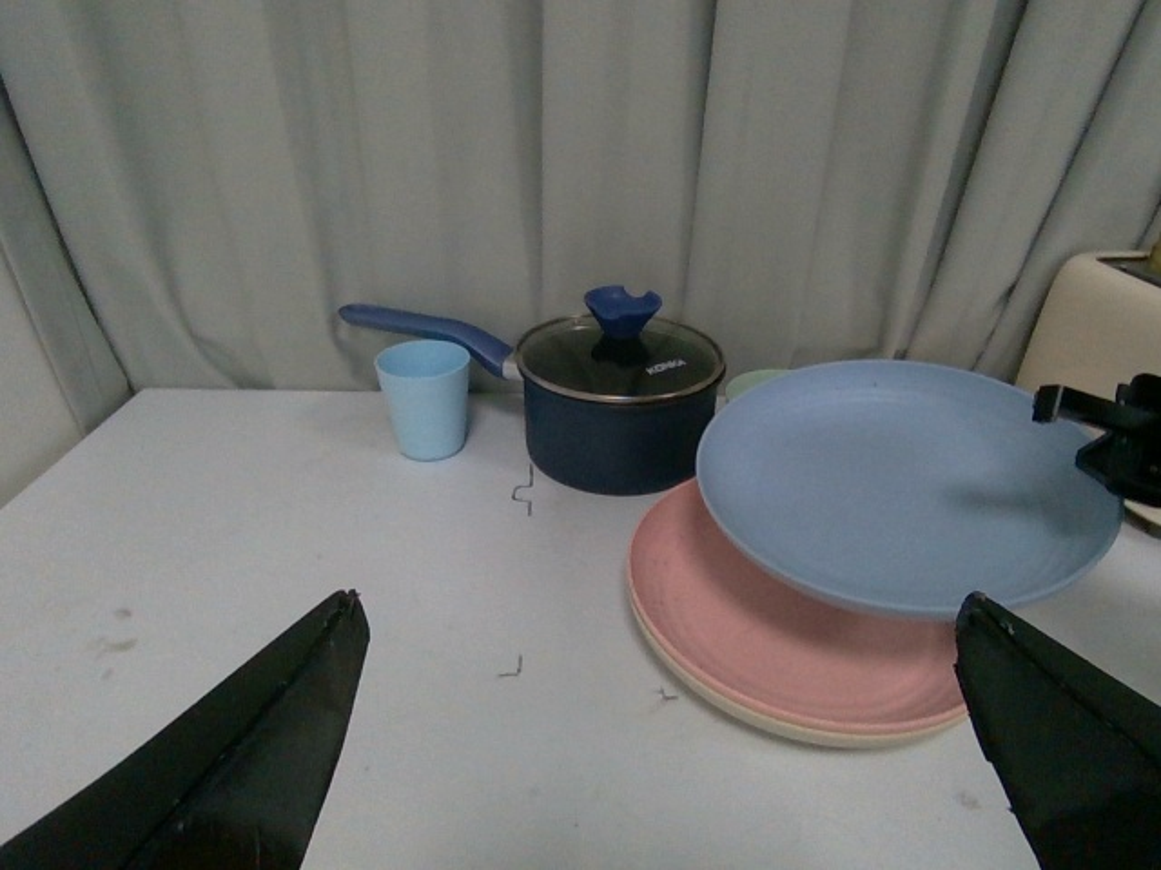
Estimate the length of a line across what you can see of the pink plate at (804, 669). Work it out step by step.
Physical size ≈ 19.2 cm
Opposite edges: (631, 551), (944, 727)
Size in the image = √((944 - 631)² + (727 - 551)²) = 359 px
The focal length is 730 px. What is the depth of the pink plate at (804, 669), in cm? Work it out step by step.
Distance = focal length × physical size / size in the image = 730 × 19.2 / 359 = 39.0 cm
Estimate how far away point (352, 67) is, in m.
0.53
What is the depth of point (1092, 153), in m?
0.57
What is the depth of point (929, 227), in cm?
60.5
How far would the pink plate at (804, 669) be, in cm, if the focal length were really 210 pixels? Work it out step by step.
Distance = focal length × physical size / size in the image = 210 × 19.2 / 359 = 11.2 cm
